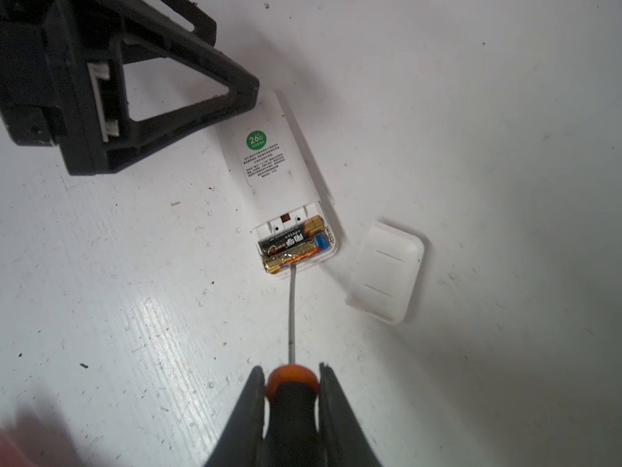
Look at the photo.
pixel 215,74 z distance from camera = 11.4 cm
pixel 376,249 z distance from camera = 18.0 cm
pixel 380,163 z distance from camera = 19.7 cm
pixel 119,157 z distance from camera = 10.9 cm
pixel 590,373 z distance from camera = 16.3 cm
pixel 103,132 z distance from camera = 9.8 cm
